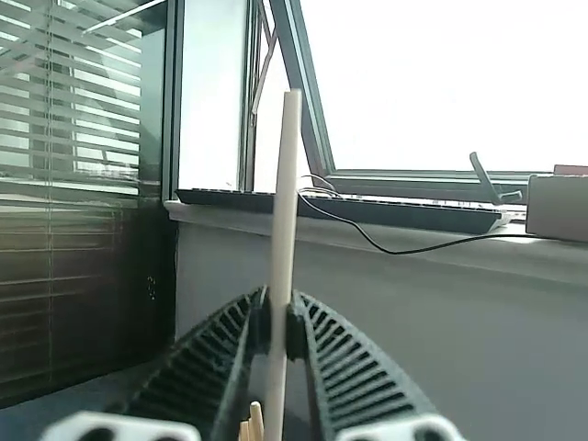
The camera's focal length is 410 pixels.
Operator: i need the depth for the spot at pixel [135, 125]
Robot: Approx. 67.4 cm.
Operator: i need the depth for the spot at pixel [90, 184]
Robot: Approx. 62.8 cm.
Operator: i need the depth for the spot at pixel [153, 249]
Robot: Approx. 70.1 cm.
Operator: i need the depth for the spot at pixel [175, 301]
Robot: Approx. 72.3 cm.
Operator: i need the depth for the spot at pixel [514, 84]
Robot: Approx. 67.3 cm.
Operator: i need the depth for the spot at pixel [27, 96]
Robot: Approx. 55.8 cm.
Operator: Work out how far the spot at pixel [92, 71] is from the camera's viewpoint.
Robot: Approx. 62.0 cm.
